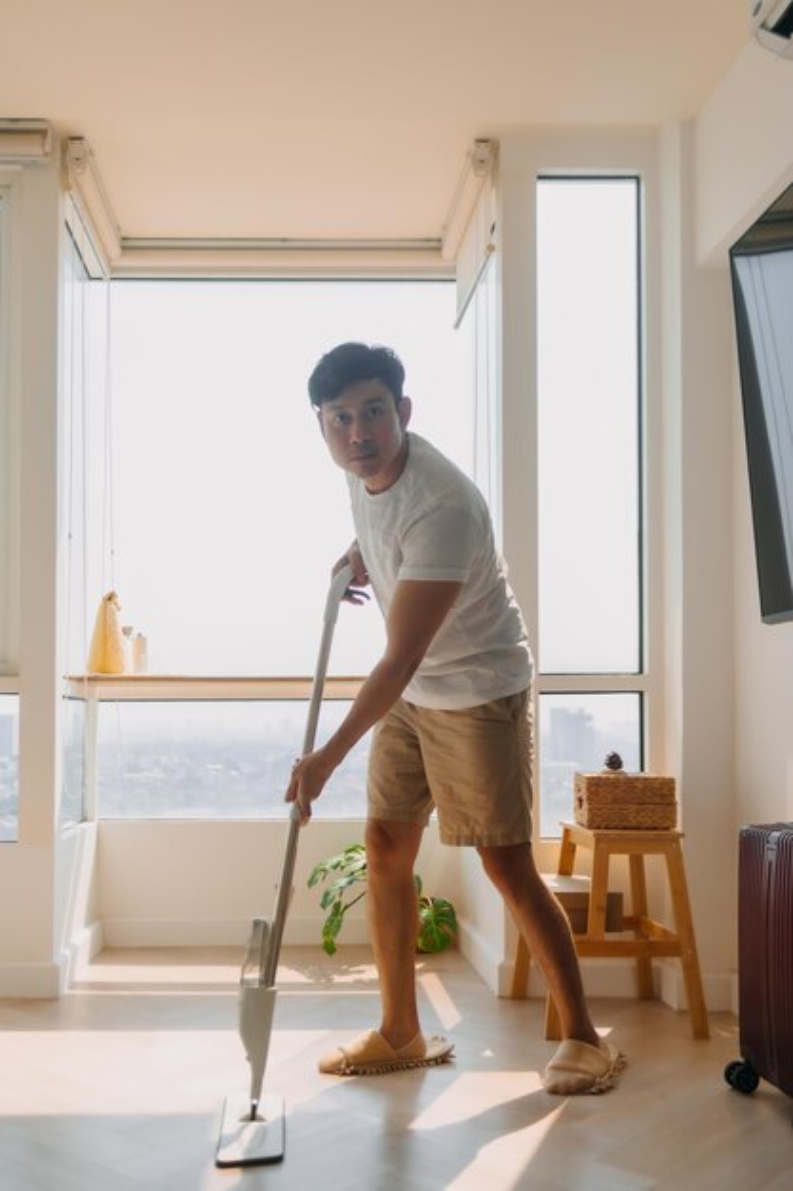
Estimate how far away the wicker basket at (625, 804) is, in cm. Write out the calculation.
Edges: (573, 801), (677, 800)
Actual size ≈ 24.3 cm
Size in pixels = √((677 − 573)² + (801 − 800)²) = 104 px
Focal length ≈ 1430 px
Distance from the camera = focal length × actual size ÷ size in pixels = 1430 × 24.3 ÷ 104 = 334.1 cm
